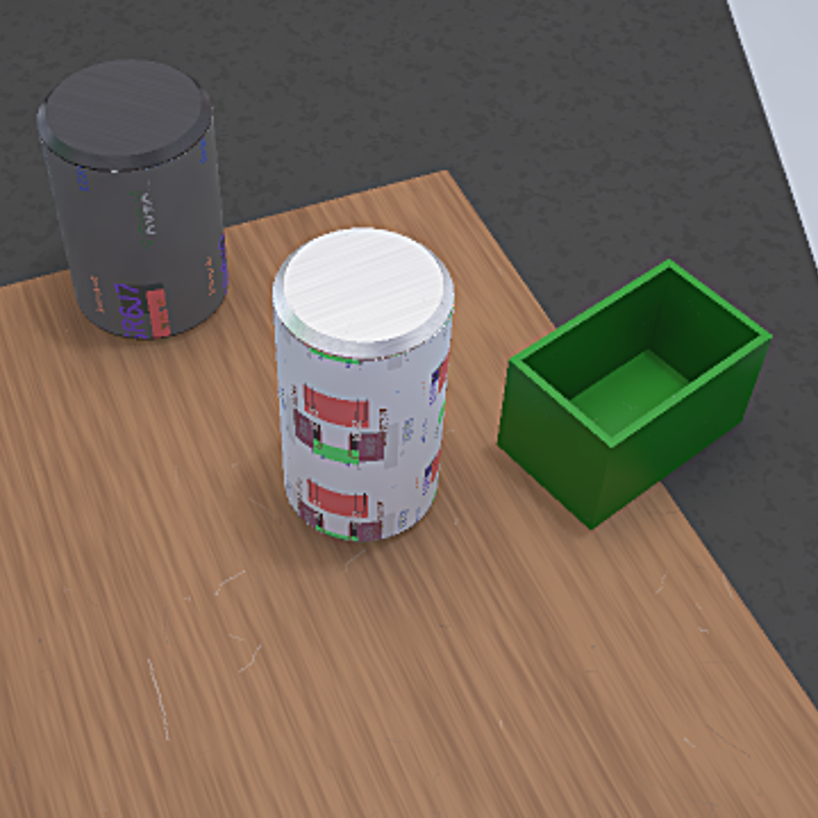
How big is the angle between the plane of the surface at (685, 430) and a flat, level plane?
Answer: 90 deg
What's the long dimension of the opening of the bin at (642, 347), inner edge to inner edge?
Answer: 8.9 cm
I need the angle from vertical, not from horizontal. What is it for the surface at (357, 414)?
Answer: 0 deg
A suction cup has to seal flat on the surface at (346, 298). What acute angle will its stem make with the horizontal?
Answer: 90 deg
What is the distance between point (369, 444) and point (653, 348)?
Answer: 18.3 cm
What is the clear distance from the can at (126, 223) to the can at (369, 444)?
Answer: 8.5 cm
